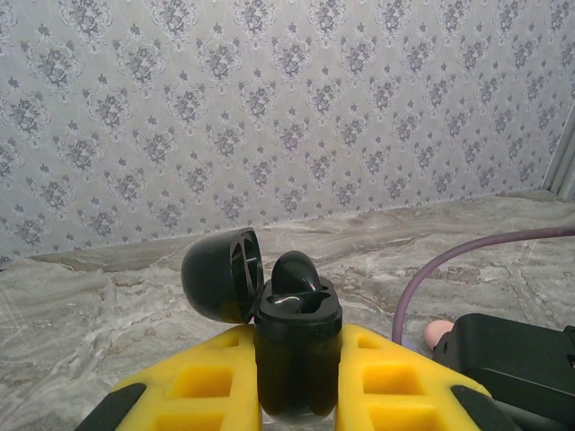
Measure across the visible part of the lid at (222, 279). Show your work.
Real span ≈ 2.0 cm
Edge pixels: (222, 233), (222, 321)
Apparent span = 321 - 233 = 88 px
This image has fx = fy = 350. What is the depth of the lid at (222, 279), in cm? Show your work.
Distance from the camera = focal length * real span / apparent span = 350 * 2.0 / 88 = 8.0 cm
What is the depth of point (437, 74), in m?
0.66
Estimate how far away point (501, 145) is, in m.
0.77
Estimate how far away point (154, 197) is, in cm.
62.7
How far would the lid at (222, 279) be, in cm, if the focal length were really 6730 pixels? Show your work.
Distance from the camera = focal length * real span / apparent span = 6730 * 2.0 / 88 = 153.0 cm
